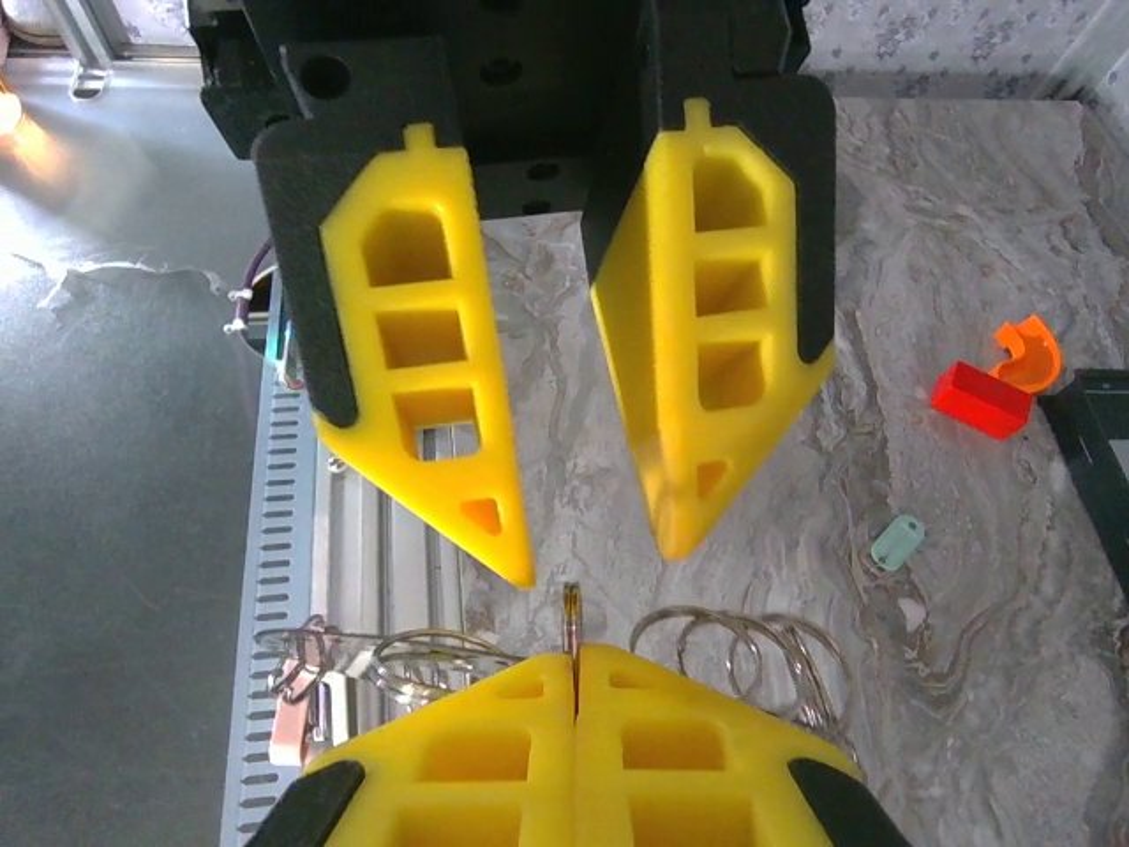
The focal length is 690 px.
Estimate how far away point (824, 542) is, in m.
0.467
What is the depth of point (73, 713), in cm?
37.1
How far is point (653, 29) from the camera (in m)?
0.093
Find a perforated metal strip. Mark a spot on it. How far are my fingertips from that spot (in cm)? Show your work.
Where the fingertips would meet: pixel (574, 685), depth ≈ 9.3 cm
Perforated metal strip: pixel (279, 524), depth ≈ 43.4 cm
Ahead = object depth - fingertip depth = 43.4 - 9.3 = 34.1 cm
Right of the fingertips ≈ -18.3 cm
Down from the fingertips ≈ 2.8 cm
Distance = √(ahead² + right² + down²) = √(34.1² + (-18.3)² + 2.8²) = 38.8 cm
